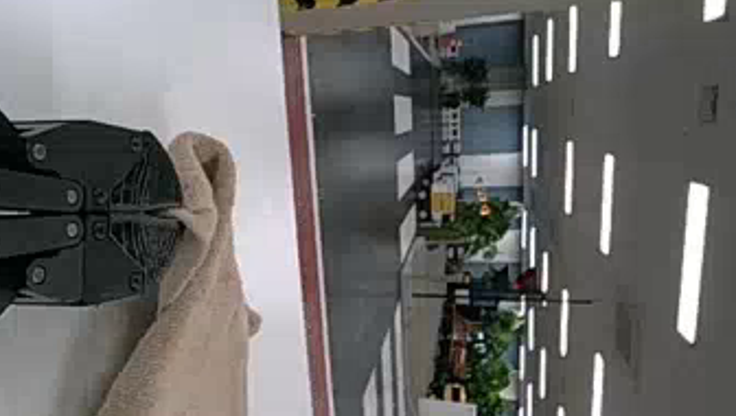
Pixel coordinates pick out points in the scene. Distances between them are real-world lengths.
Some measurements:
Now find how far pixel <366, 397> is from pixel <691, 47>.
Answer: 409 centimetres
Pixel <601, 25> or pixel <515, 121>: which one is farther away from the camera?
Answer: Pixel <515, 121>
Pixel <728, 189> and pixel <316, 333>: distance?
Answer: 296 centimetres
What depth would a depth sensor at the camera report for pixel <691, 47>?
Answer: 385 centimetres
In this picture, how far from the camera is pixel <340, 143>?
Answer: 391 centimetres
